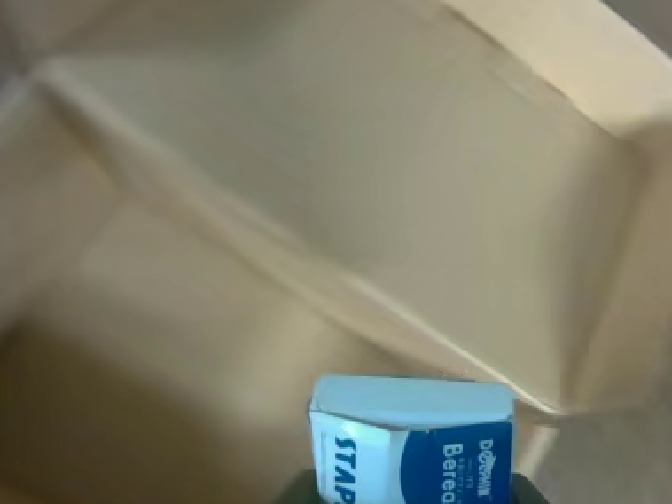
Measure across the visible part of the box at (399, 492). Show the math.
Actual size ≈ 2.6 cm
Edge pixels: (320, 492), (507, 492)
Size in pixels = 507 - 320 = 187 px
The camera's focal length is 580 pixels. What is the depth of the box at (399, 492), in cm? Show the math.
Depth = focal length · actual size / size in pixels = 580 · 2.6 / 187 = 8.1 cm
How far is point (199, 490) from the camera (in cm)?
25.3
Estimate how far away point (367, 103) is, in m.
0.203
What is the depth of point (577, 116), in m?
0.239
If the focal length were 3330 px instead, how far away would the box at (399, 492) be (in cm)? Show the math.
Depth = focal length · actual size / size in pixels = 3330 · 2.6 / 187 = 46.3 cm
